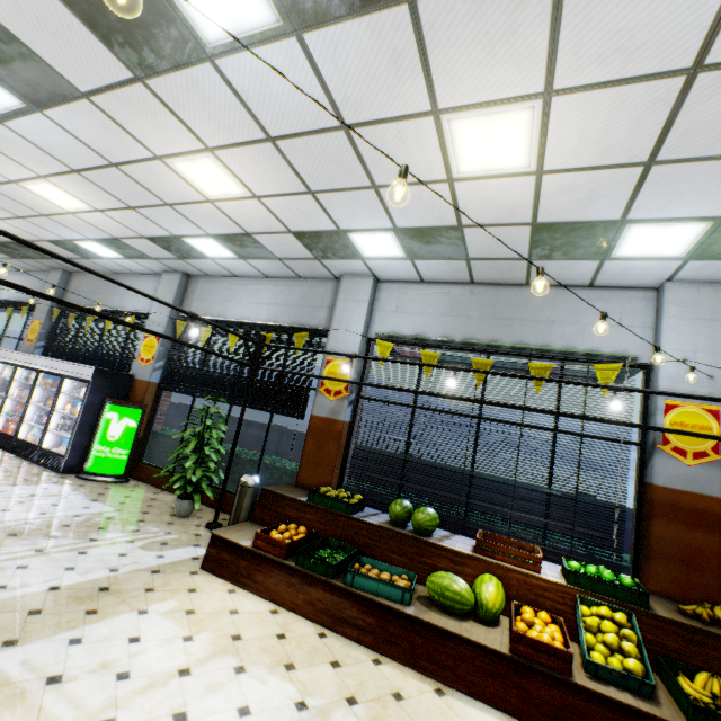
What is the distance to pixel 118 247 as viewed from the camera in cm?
811

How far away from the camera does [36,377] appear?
858 centimetres

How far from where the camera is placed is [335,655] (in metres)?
3.54

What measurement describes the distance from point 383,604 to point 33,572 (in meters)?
3.79

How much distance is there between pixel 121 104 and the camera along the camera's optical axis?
3.80 metres

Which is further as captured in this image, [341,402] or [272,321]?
[272,321]

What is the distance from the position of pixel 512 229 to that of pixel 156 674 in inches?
226

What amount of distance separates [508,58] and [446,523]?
576 cm

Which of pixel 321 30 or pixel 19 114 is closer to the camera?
pixel 321 30

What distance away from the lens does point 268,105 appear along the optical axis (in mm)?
3434

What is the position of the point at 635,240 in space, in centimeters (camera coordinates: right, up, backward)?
(330, 144, -431)

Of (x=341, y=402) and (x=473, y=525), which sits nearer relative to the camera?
(x=473, y=525)

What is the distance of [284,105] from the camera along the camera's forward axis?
3398mm

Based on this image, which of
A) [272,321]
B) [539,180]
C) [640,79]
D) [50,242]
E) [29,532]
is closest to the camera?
[640,79]

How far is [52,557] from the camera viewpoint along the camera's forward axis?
4277mm

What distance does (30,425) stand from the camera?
8.30m

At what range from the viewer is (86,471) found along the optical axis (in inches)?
297

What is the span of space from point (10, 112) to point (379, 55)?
4591 mm

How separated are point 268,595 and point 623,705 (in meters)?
3.52

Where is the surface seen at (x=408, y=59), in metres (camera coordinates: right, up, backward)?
(0.36, 2.30, -2.75)

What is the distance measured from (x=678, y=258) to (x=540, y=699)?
5.04m

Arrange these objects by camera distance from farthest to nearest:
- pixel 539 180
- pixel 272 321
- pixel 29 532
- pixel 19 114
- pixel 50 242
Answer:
1. pixel 50 242
2. pixel 272 321
3. pixel 29 532
4. pixel 19 114
5. pixel 539 180

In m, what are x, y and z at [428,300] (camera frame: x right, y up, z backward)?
(1.24, 1.10, -6.57)
